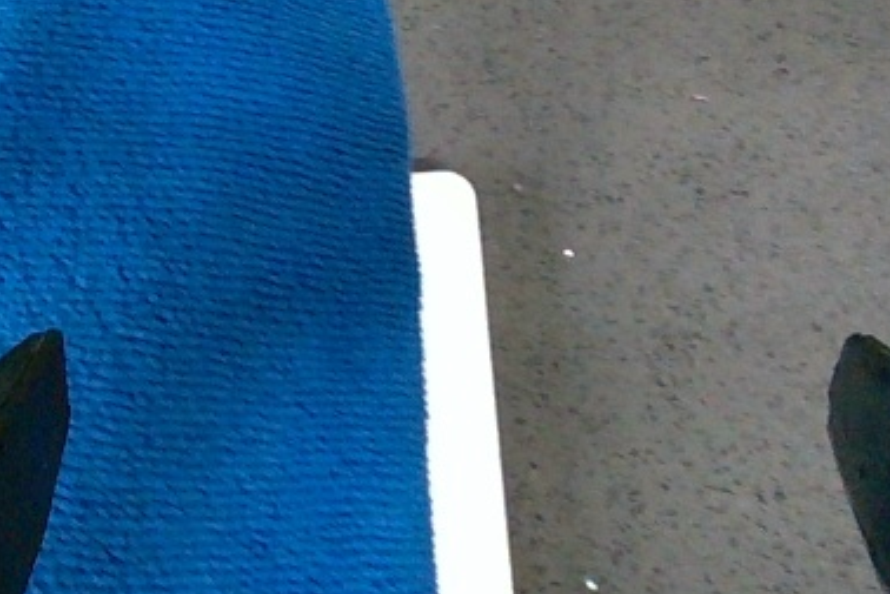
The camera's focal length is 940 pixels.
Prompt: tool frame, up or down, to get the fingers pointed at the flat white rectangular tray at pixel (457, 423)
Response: Move down.

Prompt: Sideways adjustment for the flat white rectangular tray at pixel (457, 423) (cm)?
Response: Approximately 2.4 centimetres right.

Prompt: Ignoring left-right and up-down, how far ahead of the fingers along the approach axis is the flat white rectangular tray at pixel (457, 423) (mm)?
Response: Close to 137 millimetres.

